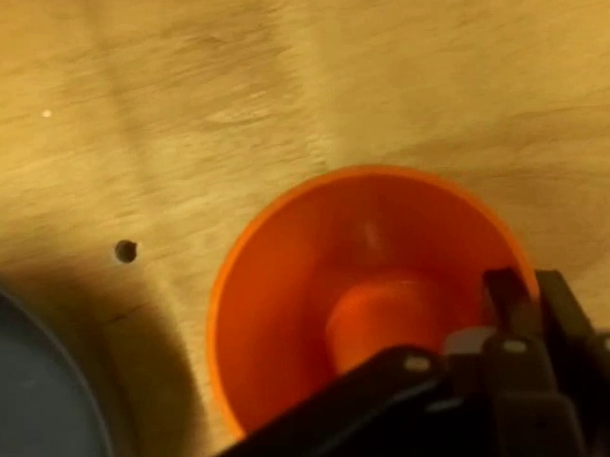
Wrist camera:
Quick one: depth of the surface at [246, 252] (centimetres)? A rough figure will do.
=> About 17 cm from the camera.
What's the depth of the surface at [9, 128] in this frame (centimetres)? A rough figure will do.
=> 31 cm from the camera.
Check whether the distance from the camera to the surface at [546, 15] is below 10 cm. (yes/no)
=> no
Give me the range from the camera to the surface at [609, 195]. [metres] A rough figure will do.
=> About 0.26 m.
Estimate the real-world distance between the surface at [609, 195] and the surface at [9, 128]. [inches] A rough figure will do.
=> Straight line: 10 in.
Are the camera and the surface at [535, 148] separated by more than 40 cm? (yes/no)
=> no
